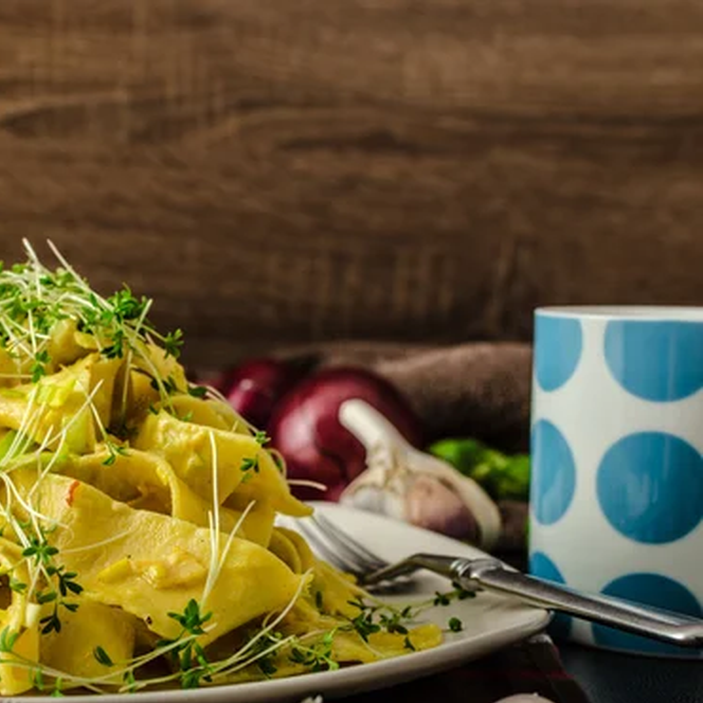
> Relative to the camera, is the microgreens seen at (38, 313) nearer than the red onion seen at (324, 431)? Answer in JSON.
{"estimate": true}
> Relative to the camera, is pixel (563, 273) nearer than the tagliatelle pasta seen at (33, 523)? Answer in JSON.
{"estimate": false}
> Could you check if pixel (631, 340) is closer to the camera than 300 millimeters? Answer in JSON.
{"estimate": false}
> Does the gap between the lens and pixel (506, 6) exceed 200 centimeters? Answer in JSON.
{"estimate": false}
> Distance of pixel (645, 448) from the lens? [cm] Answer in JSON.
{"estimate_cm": 62.2}
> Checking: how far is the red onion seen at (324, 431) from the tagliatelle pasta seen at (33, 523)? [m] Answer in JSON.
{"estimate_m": 0.271}
